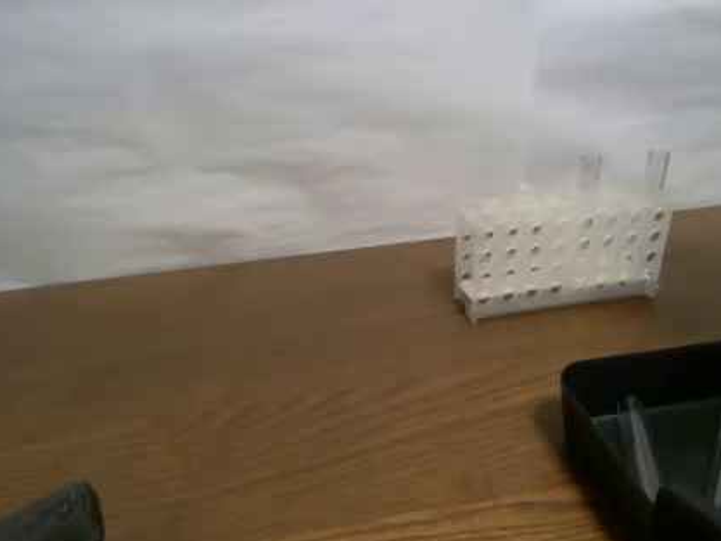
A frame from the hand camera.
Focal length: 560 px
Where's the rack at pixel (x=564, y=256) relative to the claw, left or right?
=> Right.
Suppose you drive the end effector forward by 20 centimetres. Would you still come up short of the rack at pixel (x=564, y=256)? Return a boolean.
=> True
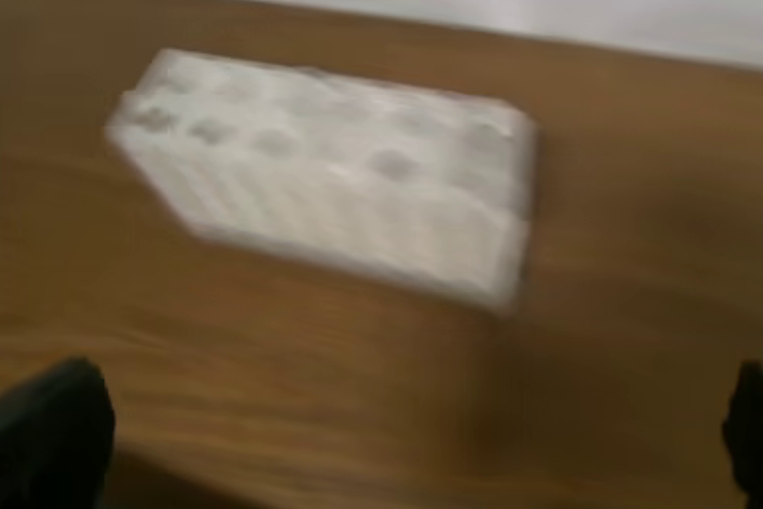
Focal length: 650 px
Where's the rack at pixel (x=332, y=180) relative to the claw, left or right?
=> Left.
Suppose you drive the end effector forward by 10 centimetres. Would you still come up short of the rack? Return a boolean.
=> True
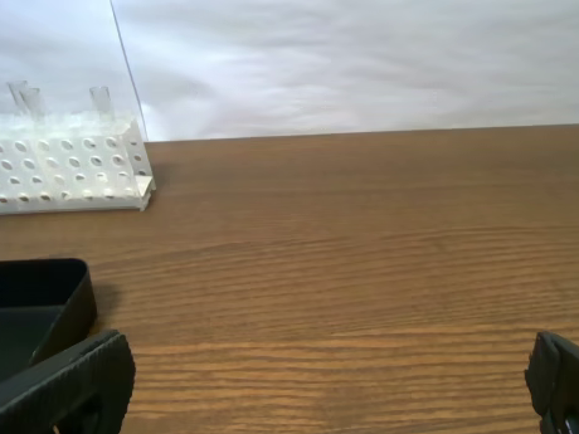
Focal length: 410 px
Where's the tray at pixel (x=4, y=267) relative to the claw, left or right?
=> Left.
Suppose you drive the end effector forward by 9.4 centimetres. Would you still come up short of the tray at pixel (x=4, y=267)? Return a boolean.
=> True
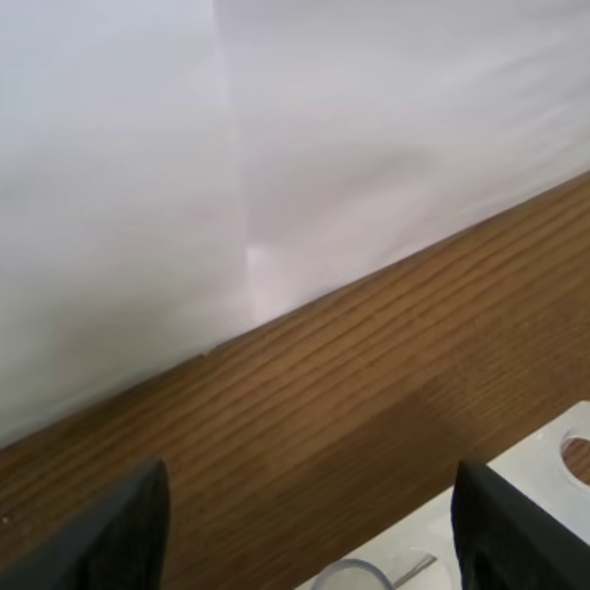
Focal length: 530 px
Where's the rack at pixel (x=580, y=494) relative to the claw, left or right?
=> Right.
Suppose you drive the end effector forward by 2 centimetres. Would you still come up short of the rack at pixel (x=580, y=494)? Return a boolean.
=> True
